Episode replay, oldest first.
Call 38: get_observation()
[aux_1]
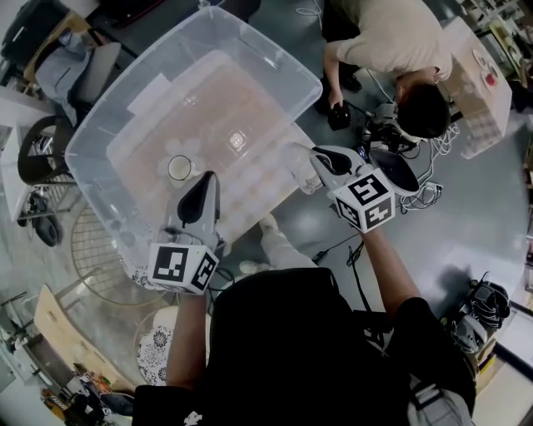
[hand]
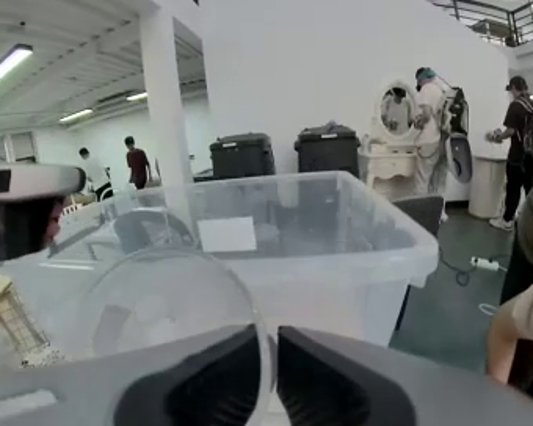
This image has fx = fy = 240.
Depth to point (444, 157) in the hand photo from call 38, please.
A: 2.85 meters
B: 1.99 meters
B
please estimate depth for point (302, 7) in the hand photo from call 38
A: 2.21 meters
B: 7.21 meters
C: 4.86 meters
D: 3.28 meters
A
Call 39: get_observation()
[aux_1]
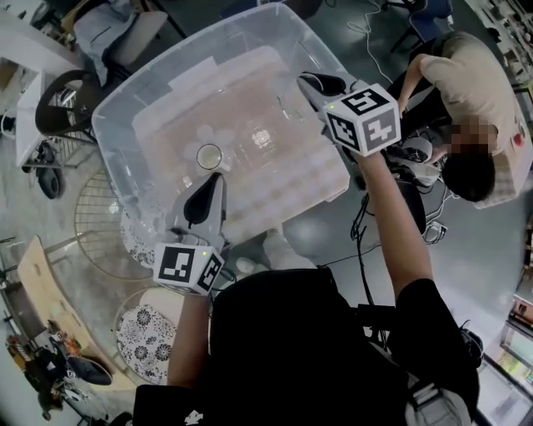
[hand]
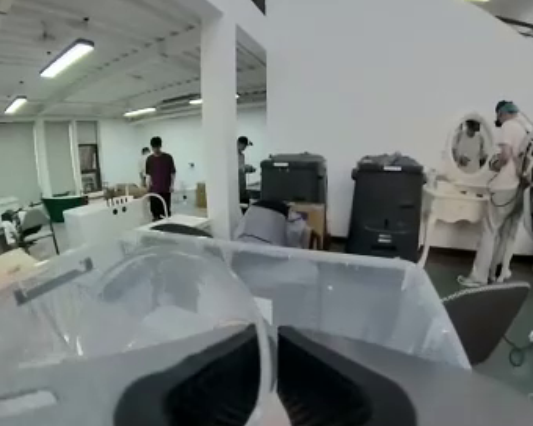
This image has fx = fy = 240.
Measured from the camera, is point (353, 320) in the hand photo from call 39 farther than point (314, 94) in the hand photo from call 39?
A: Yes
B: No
B
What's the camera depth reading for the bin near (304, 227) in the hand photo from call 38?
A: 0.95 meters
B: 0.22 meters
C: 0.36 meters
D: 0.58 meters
D
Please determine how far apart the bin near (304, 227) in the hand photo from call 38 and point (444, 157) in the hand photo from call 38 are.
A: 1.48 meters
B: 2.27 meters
B
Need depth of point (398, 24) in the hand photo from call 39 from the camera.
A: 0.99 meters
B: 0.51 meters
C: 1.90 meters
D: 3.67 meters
C
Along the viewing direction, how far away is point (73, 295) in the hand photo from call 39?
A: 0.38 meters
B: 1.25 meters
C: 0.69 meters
A
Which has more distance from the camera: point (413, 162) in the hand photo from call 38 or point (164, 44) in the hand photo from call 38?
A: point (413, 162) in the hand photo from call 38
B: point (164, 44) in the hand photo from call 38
A
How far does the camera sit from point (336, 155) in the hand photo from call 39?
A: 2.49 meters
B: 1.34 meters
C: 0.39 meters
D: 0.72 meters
A
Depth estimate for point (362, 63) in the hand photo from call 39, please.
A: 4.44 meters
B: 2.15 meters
B
